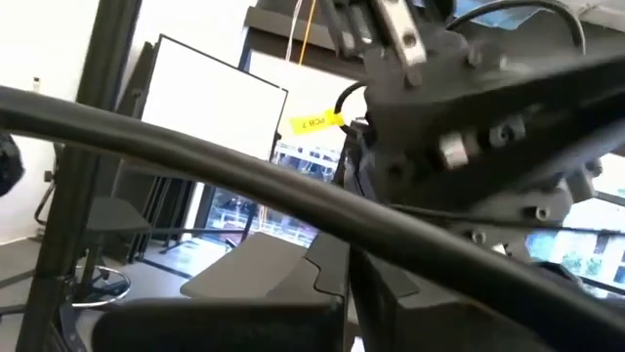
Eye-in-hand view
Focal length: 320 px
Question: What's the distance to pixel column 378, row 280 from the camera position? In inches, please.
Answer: Roughly 2.7 inches.

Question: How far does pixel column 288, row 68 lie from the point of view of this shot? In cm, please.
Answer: I'd say 317.2 centimetres.

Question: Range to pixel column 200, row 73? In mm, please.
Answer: It's about 2410 millimetres away.

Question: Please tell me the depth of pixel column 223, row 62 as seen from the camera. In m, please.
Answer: Around 2.525 metres.

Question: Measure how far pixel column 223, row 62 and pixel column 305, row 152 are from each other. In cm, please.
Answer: Somewhere around 115.4 centimetres.

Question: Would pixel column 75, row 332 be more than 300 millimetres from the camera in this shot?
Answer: Yes

